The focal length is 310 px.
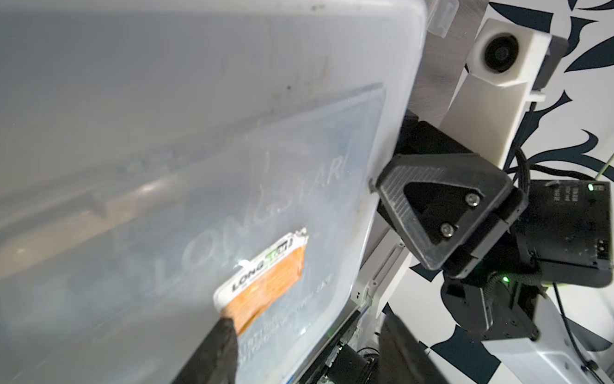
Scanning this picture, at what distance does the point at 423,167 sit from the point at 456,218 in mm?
40

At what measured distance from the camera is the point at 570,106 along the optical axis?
22.10 inches

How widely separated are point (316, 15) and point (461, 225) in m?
0.132

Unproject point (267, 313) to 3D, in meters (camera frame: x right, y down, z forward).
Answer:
(-0.020, 0.056, 0.160)

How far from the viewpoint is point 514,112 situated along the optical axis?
0.166m

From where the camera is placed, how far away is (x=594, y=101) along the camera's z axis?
1.780 feet

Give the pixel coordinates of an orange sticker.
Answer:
(262,275)

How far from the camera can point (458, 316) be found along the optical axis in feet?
0.922

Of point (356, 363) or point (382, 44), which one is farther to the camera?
point (356, 363)

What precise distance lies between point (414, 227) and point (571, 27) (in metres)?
0.624

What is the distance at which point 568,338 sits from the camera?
0.286 meters

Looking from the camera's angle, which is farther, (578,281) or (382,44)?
(578,281)

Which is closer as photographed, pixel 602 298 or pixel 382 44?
pixel 382 44

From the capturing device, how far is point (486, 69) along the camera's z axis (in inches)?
6.74

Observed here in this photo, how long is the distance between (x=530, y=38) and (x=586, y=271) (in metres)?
0.154

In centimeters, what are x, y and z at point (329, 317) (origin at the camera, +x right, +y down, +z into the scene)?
(1.6, 8.1, 22.8)

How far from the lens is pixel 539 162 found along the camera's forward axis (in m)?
0.607

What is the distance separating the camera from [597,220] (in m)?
0.201
